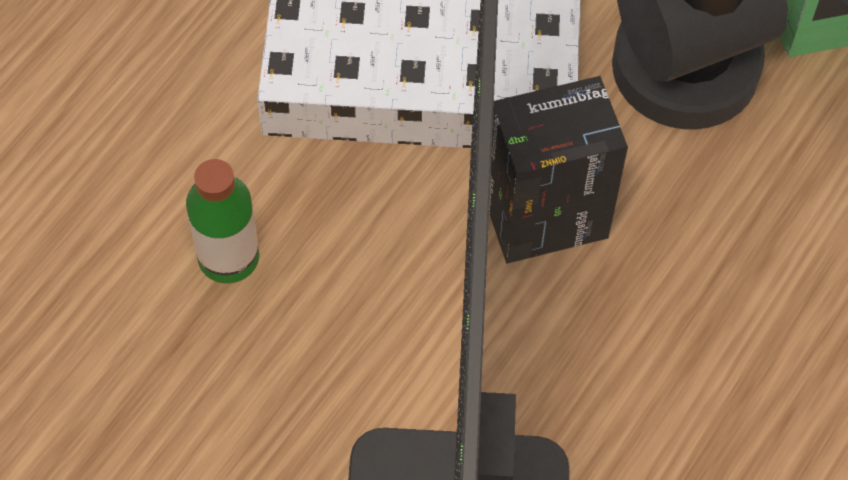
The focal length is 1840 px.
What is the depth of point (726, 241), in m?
1.521
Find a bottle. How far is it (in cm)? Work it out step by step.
Position in the image: (222, 223)
Edges: (190, 226), (253, 215)
Apparent span = sqrt((253 - 190)**2 + (226 - 215)**2) = 64 px
True span ~ 5.0 cm
Depth = focal length * true span / apparent span = 1840 * 5.0 / 64 = 143.8 cm
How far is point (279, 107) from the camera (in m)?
1.521
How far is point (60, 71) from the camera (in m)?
1.592
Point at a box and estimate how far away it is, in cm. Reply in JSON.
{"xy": [555, 168], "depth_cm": 138.7}
